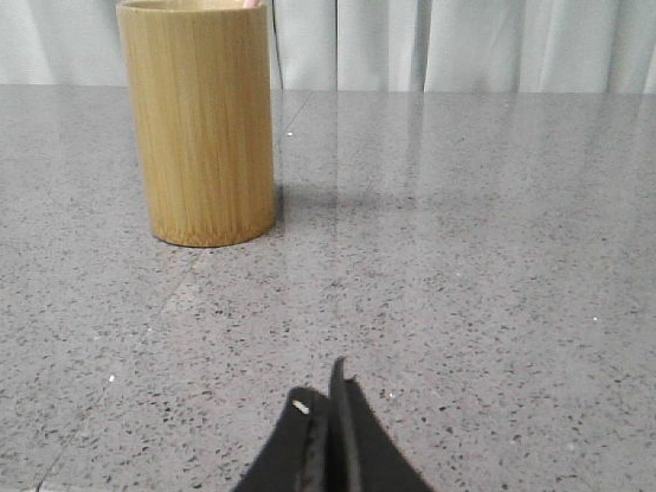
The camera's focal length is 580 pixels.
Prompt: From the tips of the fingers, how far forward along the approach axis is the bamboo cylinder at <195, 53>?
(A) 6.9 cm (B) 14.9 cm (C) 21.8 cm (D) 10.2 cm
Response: (C) 21.8 cm

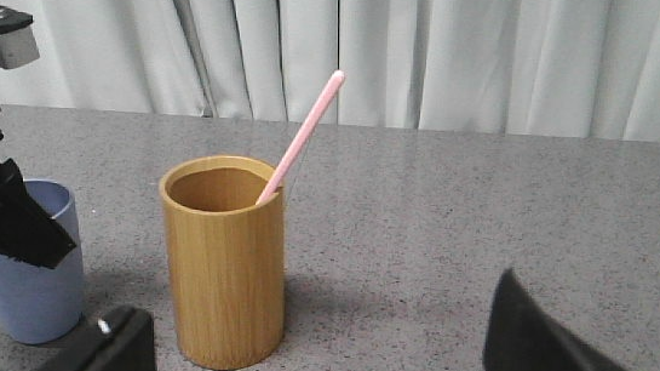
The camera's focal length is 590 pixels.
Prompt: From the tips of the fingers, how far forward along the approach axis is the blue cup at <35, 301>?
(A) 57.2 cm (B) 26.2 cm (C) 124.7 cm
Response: (B) 26.2 cm

